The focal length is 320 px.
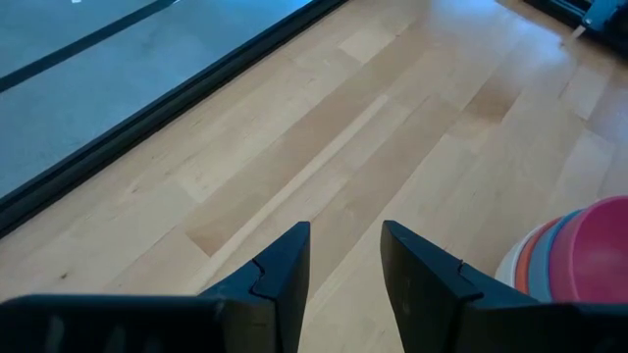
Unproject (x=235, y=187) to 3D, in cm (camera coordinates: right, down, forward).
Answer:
(-8.5, 0.8, 32.9)

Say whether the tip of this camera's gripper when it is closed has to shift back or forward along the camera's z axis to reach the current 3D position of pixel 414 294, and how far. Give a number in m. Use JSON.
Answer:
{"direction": "back", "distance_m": 0.034}

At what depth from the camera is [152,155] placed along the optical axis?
0.334 meters

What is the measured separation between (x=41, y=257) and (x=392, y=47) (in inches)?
18.58

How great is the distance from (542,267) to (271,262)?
22.8 cm

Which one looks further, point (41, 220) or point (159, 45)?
point (159, 45)

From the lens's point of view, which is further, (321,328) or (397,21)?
(397,21)

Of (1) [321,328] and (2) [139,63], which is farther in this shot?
(2) [139,63]

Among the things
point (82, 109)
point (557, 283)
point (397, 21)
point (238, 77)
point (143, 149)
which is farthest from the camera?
point (82, 109)

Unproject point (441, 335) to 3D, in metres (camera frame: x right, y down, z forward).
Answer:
(0.025, 0.032, 0.064)

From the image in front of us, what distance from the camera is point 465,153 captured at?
1.272ft

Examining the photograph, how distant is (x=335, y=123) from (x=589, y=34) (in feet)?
1.587

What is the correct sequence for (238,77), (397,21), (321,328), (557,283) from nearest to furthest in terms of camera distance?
(557,283) → (321,328) → (238,77) → (397,21)

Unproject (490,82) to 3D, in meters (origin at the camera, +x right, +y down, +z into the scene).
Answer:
(0.247, -0.138, 0.449)

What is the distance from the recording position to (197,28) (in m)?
1.642

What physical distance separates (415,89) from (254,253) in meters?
0.297

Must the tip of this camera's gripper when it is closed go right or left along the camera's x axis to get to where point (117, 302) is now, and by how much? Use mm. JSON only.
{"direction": "left", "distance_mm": 32}

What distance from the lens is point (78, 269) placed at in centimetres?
27.6

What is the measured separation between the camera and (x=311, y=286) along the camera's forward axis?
0.295 metres

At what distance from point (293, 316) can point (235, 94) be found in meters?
0.349

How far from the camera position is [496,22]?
51.6 cm

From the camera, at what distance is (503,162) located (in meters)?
0.389

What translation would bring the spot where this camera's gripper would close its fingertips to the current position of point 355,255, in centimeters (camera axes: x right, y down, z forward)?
(2.8, 5.6, 20.4)

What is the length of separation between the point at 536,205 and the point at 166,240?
40.4cm

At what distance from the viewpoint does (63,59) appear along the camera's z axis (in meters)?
1.452

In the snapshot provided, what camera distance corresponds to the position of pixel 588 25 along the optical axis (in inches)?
20.16

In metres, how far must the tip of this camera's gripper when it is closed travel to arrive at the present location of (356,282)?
0.210
